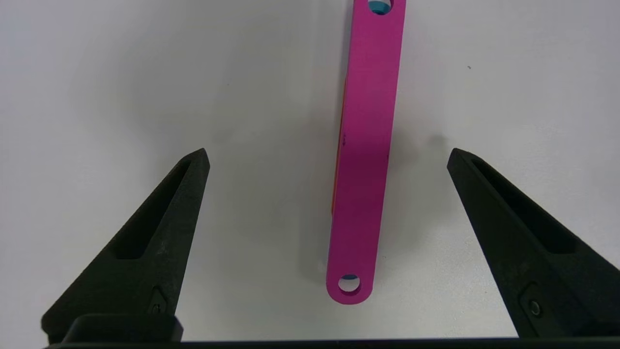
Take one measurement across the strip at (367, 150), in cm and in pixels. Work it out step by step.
Real size ≈ 2.0 cm
Edge pixels: (338, 148), (389, 153)
Size in the image = √((389 - 338)² + (153 - 148)²) = 51 px
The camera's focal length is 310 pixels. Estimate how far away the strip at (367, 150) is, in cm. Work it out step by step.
Distance = focal length × real size / size in the image = 310 × 2.0 / 51 = 12.2 cm
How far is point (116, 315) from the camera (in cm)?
5.9
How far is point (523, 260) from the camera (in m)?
0.08
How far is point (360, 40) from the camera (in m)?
0.12
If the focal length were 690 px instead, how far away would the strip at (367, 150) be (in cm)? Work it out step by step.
Distance = focal length × real size / size in the image = 690 × 2.0 / 51 = 27.1 cm
